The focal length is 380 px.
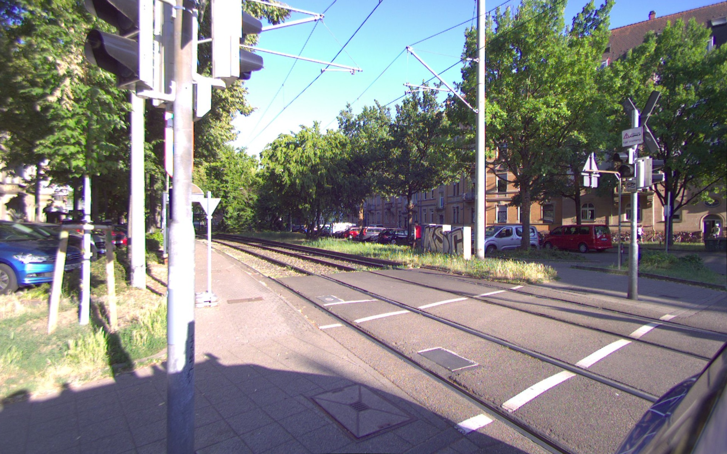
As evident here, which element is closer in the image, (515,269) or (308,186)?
(515,269)

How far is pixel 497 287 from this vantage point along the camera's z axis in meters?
8.83

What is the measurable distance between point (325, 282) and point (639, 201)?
4483 cm

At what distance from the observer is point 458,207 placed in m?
51.0

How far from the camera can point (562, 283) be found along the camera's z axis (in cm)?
934

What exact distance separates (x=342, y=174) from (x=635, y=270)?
20897mm

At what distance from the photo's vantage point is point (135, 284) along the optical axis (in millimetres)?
8330

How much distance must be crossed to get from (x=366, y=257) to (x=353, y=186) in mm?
14018

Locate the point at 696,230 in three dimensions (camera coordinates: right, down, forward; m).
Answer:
(30.99, 0.68, 34.48)

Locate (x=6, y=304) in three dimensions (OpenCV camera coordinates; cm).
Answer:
(-530, 119, 566)

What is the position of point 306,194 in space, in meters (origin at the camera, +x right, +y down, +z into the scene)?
(-4.29, -2.23, 31.09)

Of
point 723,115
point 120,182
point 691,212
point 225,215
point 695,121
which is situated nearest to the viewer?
point 695,121

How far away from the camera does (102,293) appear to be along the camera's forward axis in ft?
23.3

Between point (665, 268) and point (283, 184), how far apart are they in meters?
25.4

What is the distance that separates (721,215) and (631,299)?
1483 inches

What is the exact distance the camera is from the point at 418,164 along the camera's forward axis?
27.4 meters

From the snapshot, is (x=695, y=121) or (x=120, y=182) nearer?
(x=695, y=121)

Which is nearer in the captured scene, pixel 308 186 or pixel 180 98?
pixel 180 98

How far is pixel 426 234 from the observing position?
16.5 m

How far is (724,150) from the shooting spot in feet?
78.9

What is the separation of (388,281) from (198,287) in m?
4.54

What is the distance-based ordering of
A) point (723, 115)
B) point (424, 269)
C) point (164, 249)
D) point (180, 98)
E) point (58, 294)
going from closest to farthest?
point (180, 98)
point (58, 294)
point (424, 269)
point (164, 249)
point (723, 115)

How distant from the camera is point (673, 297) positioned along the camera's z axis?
7897 mm
